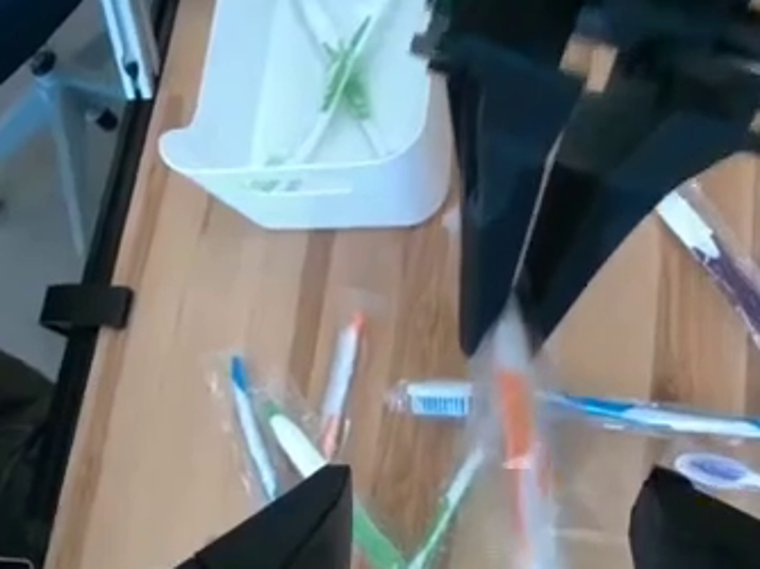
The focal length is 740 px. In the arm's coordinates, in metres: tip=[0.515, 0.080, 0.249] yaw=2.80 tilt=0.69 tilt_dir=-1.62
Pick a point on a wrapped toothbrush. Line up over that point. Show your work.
Wrapped toothbrush: at (519, 472)
Spot straight below the gripper: (527, 527)
Offset right in the image ≈ -0.001 m
Offset up in the image ≈ 0.011 m
Image right, in the arm's axes = (cos(yaw), sin(yaw)) = (cos(2.80), sin(2.80)) = (-0.942, 0.335)
Image up, in the arm's axes = (-sin(yaw), cos(yaw)) = (-0.335, -0.942)
Move = offset right × image right + offset up × image up = -0.001 × (-0.942, 0.335) + 0.011 × (-0.335, -0.942) = (-0.003, -0.011) m
Target = tip + move = (0.515, 0.080) + (-0.003, -0.011) = (0.512, 0.069) m
Length of the move = √((-0.003)² + (-0.011)²) = 0.011 m
Lined up to begin with (within 0.02 m)? 0.011 < 0.02, so yes
